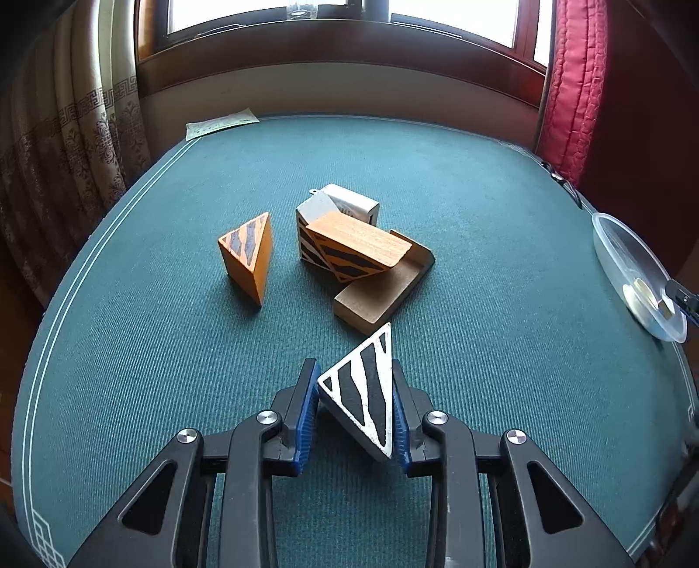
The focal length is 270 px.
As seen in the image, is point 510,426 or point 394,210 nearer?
point 510,426

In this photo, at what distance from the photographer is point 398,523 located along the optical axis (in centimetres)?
8.6

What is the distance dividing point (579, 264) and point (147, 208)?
482 millimetres

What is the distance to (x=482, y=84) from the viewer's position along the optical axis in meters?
0.439

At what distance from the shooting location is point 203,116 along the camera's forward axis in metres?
0.464

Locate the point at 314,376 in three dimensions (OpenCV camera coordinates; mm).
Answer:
(-14, 33, 105)

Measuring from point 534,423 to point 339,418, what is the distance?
117 mm

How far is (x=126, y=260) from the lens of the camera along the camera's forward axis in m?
0.175

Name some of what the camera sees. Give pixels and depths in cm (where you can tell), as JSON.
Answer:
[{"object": "grey-white striped block", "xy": [313, 218], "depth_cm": 16.0}, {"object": "paper slip", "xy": [220, 123], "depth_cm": 40.2}, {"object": "white charger", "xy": [354, 202], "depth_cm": 18.3}, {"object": "red curtain", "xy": [577, 87]}, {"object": "brown L-shaped block", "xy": [384, 289], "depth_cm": 15.4}, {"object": "orange striped triangular block", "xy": [250, 256], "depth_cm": 14.1}]

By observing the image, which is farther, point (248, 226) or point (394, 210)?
point (394, 210)

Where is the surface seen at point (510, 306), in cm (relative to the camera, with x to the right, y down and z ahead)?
(11.7, 0.8, 17.1)

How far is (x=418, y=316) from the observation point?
0.160 meters

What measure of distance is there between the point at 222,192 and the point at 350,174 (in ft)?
0.457

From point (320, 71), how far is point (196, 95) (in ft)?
0.973

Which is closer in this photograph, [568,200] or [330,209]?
[330,209]

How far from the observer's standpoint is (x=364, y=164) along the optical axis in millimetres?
293

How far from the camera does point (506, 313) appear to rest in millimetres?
166

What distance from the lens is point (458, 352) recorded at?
0.479ft
